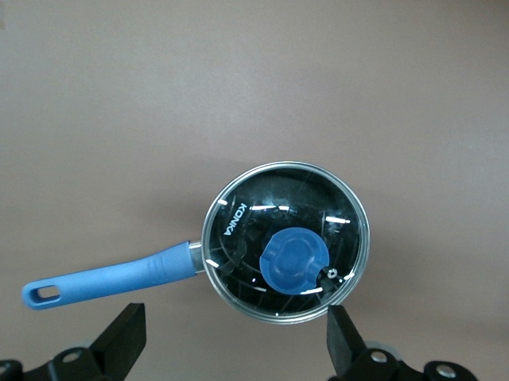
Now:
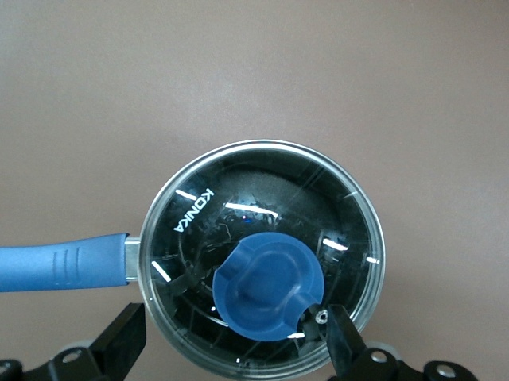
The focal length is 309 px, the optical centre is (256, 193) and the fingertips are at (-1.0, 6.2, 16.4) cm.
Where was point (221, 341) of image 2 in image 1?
[262, 303]
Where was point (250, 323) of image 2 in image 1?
[286, 285]
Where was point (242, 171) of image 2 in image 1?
[261, 185]
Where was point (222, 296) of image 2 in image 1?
[267, 272]
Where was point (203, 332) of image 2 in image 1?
[249, 298]
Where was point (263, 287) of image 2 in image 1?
[291, 262]
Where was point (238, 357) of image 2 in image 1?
[277, 312]
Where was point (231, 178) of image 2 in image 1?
[254, 191]
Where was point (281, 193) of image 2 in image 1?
[290, 192]
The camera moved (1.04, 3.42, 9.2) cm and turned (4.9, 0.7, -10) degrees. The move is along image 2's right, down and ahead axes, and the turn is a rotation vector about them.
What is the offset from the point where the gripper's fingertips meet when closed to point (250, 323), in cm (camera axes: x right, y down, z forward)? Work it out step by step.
In image 1: (286, 285)
Lens distortion: small
Without the rotation = (286, 285) rotated by (-4.9, -0.7, 10) degrees = (264, 318)
Disparity in x = 264 - 250 = 14 px
Pixels from centre = 264 - 256 = 8 px
Depth = (focal length * move right - pixels from centre * move ahead) / disparity = (309 * 1.04 - 8 * 9.2) / 14 = (321.36 - 73.6) / 14 = 247.76 / 14 = 17.7 cm
Right of the camera = (x - centre x) * depth / focal length = (250 - 256) * 17.7 / 309 = -0.3 cm
Down from the camera = (y - centre y) * depth / focal length = (323 - 193) * 17.7 / 309 = 7.4 cm
From the fingertips = (right, down, depth) - fingertips = (-0.3, 7.4, 17.7) - (-1.0, 6.2, 16.4) = (0.7, 1.2, 1.3) cm
Between the fingers? maybe
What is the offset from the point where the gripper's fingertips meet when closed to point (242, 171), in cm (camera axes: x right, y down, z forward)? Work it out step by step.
In image 1: (261, 185)
Lens distortion: small
Without the rotation = (261, 185) rotated by (-4.9, -0.7, 10) degrees = (256, 212)
Disparity in y = 212 - 171 = 41 px
Pixels from centre = 212 - 193 = 19 px
Depth = (focal length * move down - pixels from centre * move ahead) / disparity = (309 * 3.42 - 19 * 9.2) / 41 = (1056.78 - 174.8) / 41 = 881.98 / 41 = 21.5 cm
Right of the camera = (x - centre x) * depth / focal length = (242 - 256) * 21.5 / 309 = -1.0 cm
Down from the camera = (y - centre y) * depth / focal length = (171 - 193) * 21.5 / 309 = -1.5 cm
From the fingertips = (right, down, depth) - fingertips = (-1.0, -1.5, 21.5) - (-1.0, 6.2, 16.4) = (0.0, -7.7, 5.1) cm
Between the fingers? no
